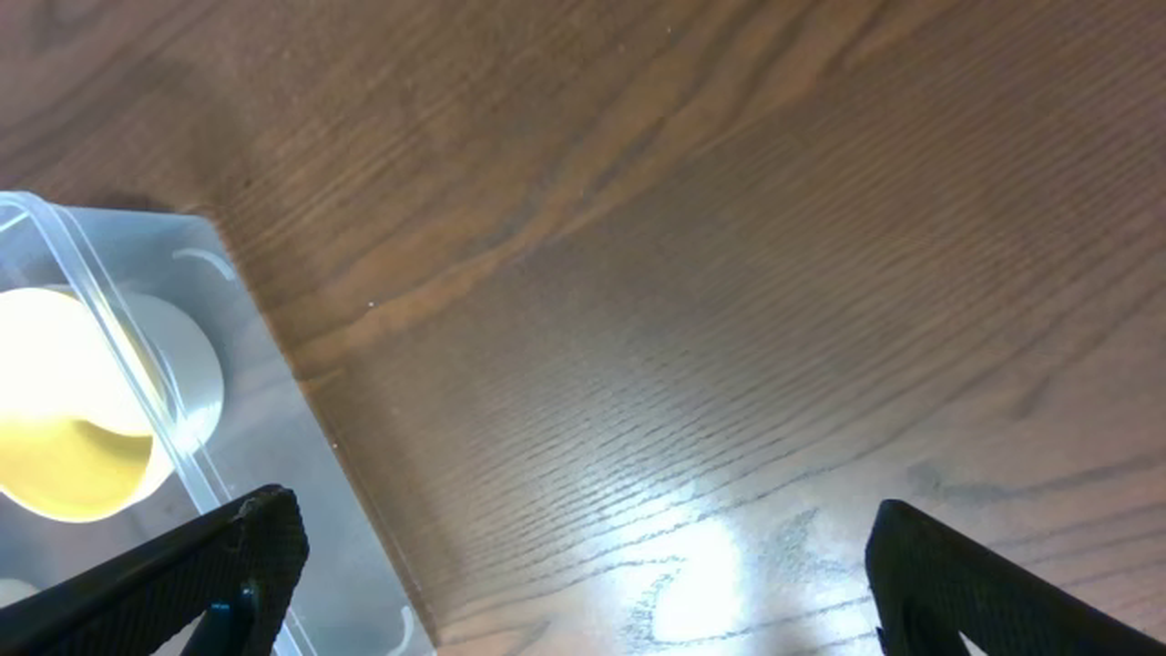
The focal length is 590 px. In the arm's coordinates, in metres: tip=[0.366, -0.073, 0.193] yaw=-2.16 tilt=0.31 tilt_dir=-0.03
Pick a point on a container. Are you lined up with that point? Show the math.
Container: pixel (135, 265)
Spot straight below the gripper: (649, 329)
Gap right in the image ≈ -0.235 m
Gap up in the image ≈ 0.032 m
Image right, in the arm's axes = (cos(yaw), sin(yaw)) = (cos(-2.16), sin(-2.16)) = (-0.556, -0.831)
Image up, in the arm's axes = (-sin(yaw), cos(yaw)) = (0.831, -0.556)
Move = gap right × image right + gap up × image up = -0.235 × (-0.556, -0.831) + 0.032 × (0.831, -0.556) = (0.157, 0.177) m
Goal = tip + move = (0.366, -0.073) + (0.157, 0.177) = (0.523, 0.104) m
Distance to move = √(0.157² + 0.177²) = 0.237 m
Lined up (within 0.02 m)? 0.237 ≥ 0.02, so no
